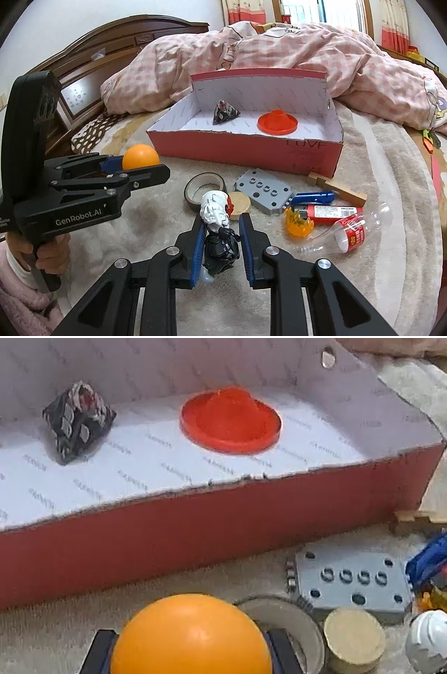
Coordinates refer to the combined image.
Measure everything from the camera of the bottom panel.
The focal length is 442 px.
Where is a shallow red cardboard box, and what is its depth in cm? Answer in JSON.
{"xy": [180, 539], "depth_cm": 20.0}
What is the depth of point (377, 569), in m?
0.22
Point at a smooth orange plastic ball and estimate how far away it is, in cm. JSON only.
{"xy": [191, 671], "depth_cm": 9.1}
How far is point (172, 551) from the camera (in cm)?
20.4
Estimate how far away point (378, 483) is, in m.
0.22
